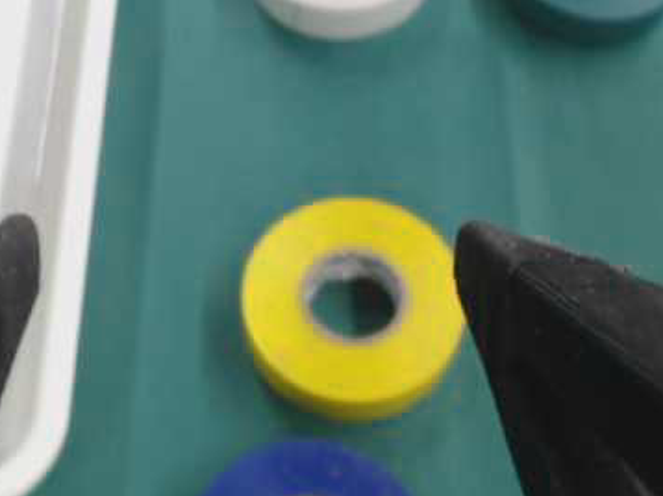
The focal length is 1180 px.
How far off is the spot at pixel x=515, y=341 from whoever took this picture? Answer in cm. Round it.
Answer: The spot at pixel x=515, y=341 sits about 15 cm away.
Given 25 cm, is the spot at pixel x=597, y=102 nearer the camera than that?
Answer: No
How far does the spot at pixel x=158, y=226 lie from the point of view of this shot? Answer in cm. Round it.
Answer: Somewhere near 43 cm.
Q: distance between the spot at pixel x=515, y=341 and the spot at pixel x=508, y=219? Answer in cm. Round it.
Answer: Around 30 cm.
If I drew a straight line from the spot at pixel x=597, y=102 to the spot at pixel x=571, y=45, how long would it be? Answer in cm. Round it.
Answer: My estimate is 3 cm.
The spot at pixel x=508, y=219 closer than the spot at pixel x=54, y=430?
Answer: No
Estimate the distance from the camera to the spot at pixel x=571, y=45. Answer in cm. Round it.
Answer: Looks like 48 cm.
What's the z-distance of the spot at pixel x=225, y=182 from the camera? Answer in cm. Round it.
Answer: Its depth is about 44 cm.
